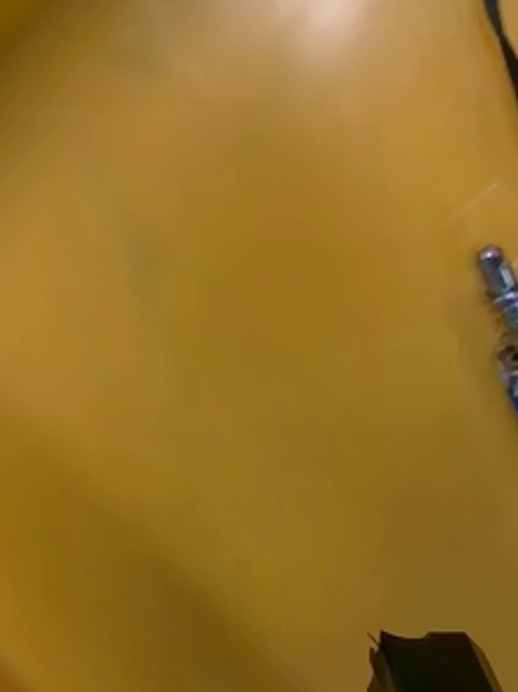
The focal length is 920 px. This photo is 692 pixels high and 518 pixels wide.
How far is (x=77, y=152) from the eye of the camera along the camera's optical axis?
19.0 centimetres

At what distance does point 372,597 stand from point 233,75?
0.408 ft

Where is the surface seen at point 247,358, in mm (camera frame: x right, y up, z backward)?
(-3, -2, -205)

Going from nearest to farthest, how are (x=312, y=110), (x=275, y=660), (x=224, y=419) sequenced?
(x=312, y=110)
(x=224, y=419)
(x=275, y=660)

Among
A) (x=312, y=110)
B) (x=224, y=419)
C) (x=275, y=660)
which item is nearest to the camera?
(x=312, y=110)

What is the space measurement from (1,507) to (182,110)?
10.4 centimetres

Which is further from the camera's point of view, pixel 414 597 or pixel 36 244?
pixel 414 597

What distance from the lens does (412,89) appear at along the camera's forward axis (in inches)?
7.29

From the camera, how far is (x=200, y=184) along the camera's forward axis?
0.631ft

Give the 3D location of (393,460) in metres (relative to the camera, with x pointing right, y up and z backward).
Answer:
(0.030, -0.025, -0.212)

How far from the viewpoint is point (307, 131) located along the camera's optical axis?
0.188 meters

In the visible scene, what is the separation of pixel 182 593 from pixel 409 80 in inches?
5.09

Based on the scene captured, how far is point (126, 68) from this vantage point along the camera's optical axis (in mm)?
184

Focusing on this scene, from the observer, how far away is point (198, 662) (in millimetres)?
231

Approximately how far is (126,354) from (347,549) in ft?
0.223

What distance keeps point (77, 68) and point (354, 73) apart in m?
0.058

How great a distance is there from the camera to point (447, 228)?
194 mm

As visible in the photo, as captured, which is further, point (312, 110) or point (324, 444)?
point (324, 444)

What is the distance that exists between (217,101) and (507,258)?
0.228 feet

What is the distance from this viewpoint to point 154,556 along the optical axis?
22.2 centimetres

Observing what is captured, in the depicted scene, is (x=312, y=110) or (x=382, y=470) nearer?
(x=312, y=110)

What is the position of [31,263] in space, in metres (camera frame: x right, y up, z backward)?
(-0.051, 0.018, -0.199)

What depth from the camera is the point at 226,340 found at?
0.667 ft
